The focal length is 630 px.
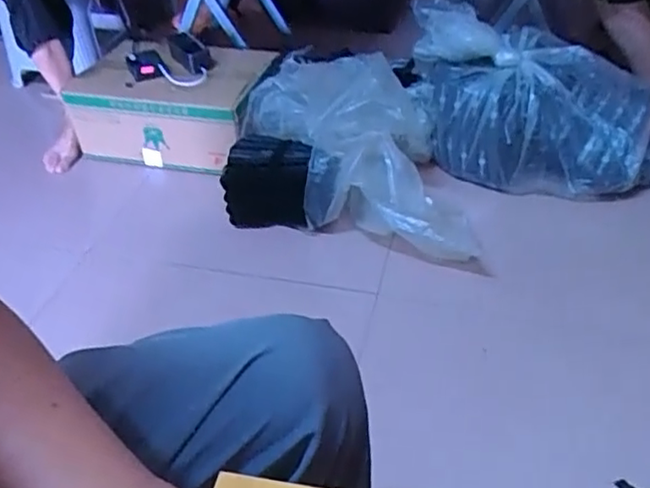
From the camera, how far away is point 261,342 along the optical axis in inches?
16.46

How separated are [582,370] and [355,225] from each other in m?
0.496

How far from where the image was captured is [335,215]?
1.250m

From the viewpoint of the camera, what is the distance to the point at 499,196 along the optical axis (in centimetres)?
138.7

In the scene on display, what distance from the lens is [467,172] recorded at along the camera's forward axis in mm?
1401

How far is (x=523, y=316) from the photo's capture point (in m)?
1.074

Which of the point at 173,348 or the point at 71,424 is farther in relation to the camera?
the point at 173,348

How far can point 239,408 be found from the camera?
0.403 m

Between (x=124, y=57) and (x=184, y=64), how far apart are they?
147mm

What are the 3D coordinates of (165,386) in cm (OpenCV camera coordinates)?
(-10.7, 9.5, 42.3)

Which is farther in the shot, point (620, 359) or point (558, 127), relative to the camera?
point (558, 127)

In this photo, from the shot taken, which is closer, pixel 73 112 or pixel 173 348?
pixel 173 348

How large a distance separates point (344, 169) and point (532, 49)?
1.695ft

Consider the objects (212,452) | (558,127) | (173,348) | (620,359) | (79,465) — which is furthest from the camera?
(558,127)

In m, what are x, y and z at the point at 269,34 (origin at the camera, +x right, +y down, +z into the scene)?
(-0.162, -0.613, 1.851)

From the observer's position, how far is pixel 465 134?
1363 mm

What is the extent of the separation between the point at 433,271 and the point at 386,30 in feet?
3.422

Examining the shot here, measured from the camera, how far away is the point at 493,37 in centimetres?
126.5

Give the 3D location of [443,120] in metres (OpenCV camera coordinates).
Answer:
(0.259, -0.269, 1.361)

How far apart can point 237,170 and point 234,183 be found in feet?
0.096

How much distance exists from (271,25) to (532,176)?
898mm

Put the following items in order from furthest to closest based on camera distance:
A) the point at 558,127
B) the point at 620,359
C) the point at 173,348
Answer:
the point at 558,127, the point at 620,359, the point at 173,348

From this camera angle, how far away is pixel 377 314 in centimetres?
114.1
